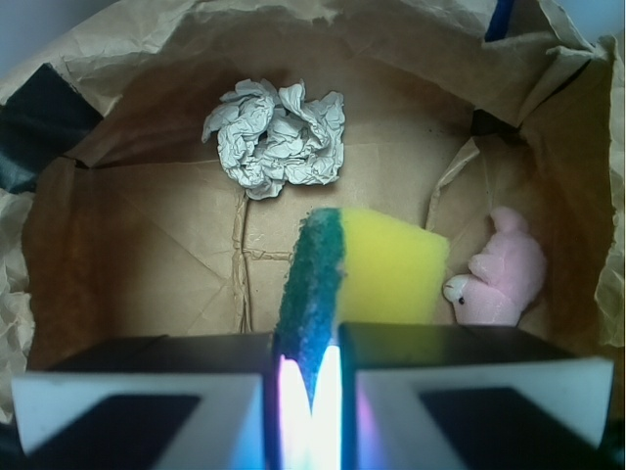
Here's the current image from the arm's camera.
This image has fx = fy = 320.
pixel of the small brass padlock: not visible
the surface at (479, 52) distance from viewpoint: 122 mm
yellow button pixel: not in frame
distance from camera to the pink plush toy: 178 mm
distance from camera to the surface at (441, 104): 193 mm
